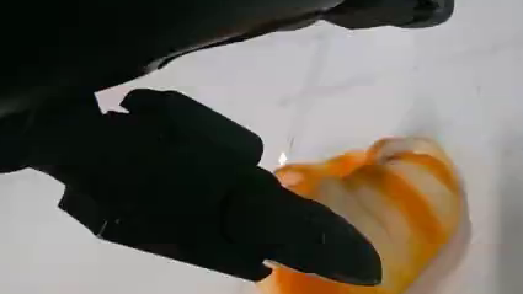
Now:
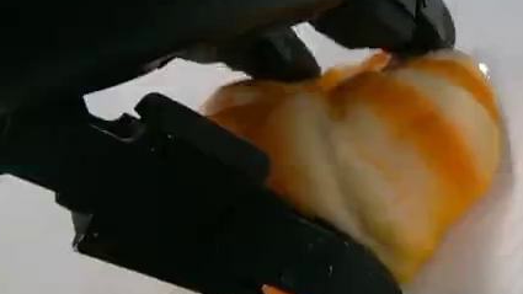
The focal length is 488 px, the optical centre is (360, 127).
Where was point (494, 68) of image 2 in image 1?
[461, 149]
